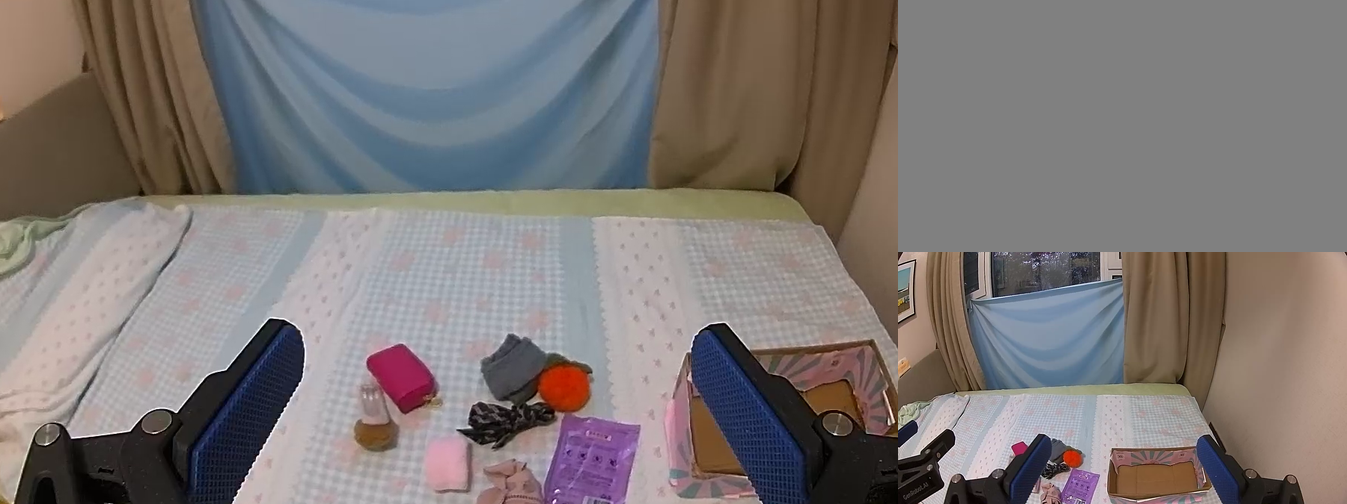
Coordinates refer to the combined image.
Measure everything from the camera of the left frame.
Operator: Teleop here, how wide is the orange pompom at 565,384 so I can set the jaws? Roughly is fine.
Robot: 3 in.
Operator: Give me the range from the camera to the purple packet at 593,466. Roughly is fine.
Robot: 20 in.
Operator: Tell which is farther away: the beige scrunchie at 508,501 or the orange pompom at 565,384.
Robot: The orange pompom.
